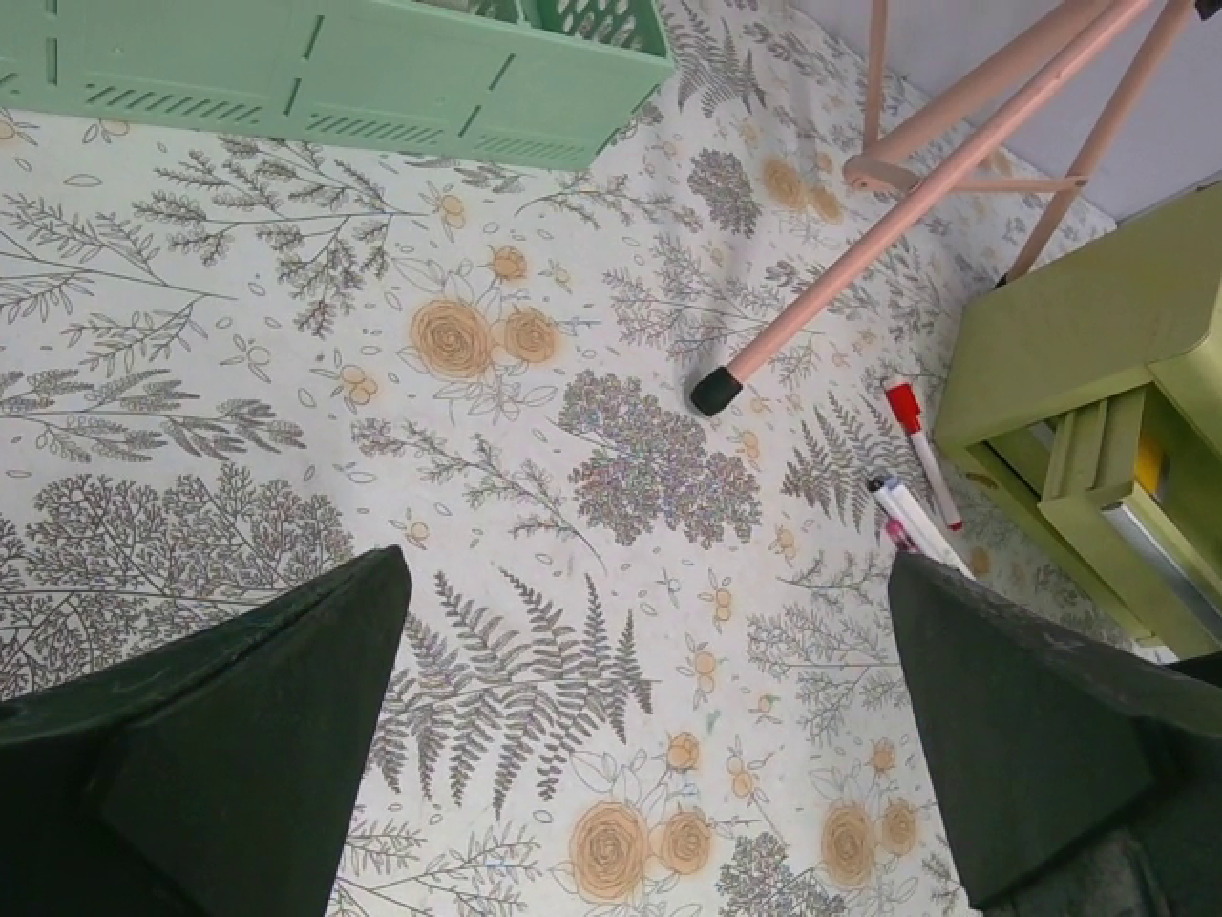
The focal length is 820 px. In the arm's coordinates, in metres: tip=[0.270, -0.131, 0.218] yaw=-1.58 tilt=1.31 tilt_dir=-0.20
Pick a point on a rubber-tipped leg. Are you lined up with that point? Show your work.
Rubber-tipped leg: pixel (716, 386)
Where the gripper would land if lowered straight down: (332, 685)
Offset right in the picture: about 0.169 m
Offset up in the picture: about 0.167 m
Picture right, in the arm's axes = (cos(yaw), sin(yaw)) = (cos(-1.58), sin(-1.58)) = (-0.009, -1.000)
Picture up, in the arm's axes = (-sin(yaw), cos(yaw)) = (1.000, -0.009)
Move = offset right * picture right + offset up * picture up = 0.169 * (-0.009, -1.000) + 0.167 * (1.000, -0.009) = (0.165, -0.171) m
Target = tip + move = (0.270, -0.131) + (0.165, -0.171) = (0.435, -0.302) m
Distance to move = sqrt(0.165^2 + (-0.171)^2) = 0.238 m
Lined up (within 0.02 m)? 0.238 >= 0.02, so no
